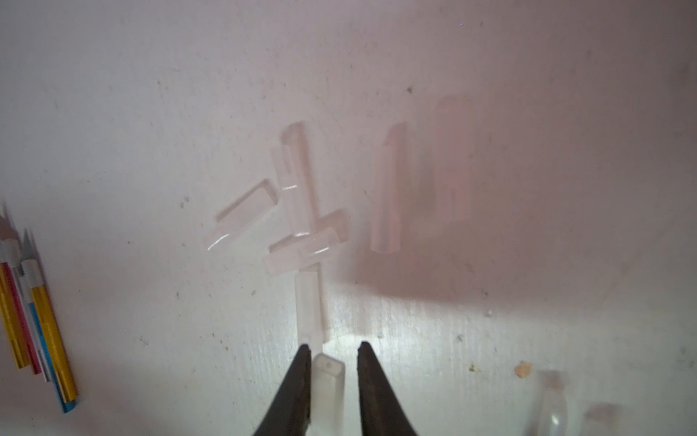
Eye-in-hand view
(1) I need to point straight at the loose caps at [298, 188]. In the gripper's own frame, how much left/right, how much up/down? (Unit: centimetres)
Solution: 2.0 centimetres left, 4.5 centimetres up.
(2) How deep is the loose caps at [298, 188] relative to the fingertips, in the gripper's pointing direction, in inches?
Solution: 2.1 inches.
